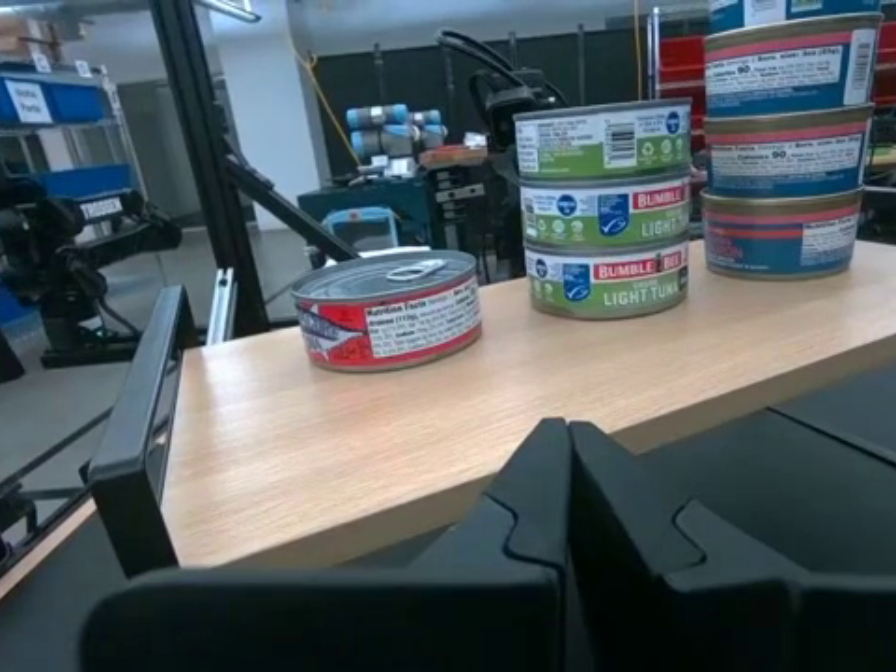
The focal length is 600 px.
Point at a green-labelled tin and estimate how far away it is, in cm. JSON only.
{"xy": [626, 282], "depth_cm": 28.0}
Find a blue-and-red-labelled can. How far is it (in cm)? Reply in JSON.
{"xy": [796, 66], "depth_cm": 28.2}
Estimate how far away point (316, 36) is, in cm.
480.0
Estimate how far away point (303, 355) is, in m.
0.280
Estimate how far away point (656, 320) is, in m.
0.281
